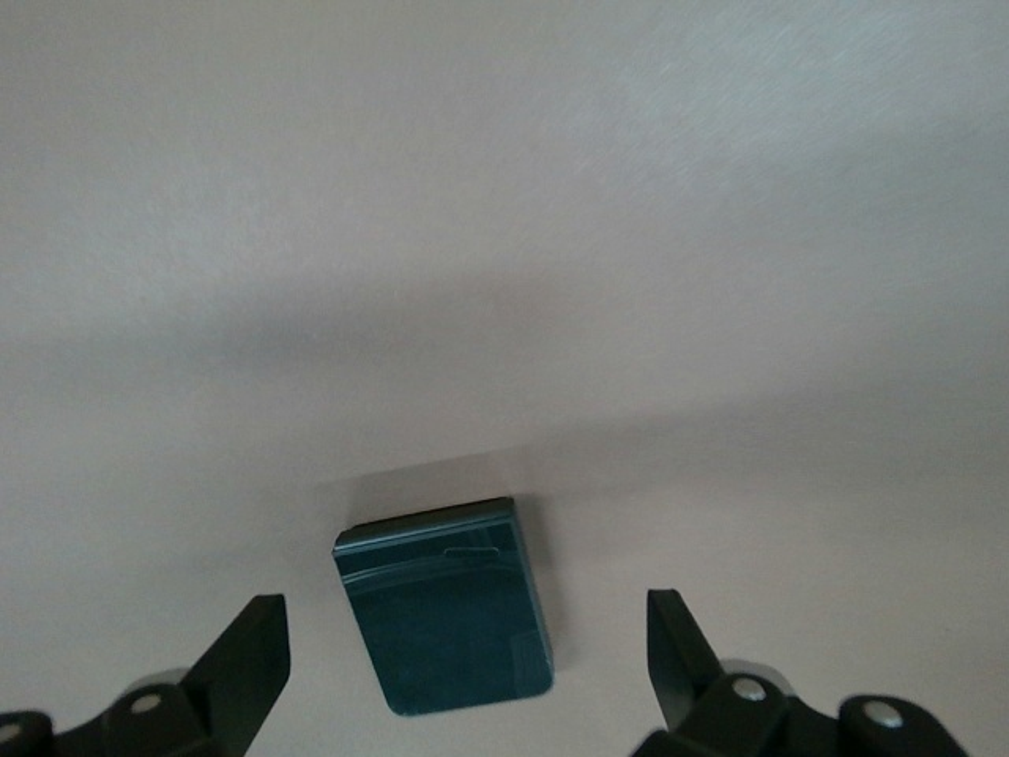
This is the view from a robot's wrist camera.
> How wide does the hand have to open to take the black phone seen at column 446, row 609?
6.9 centimetres
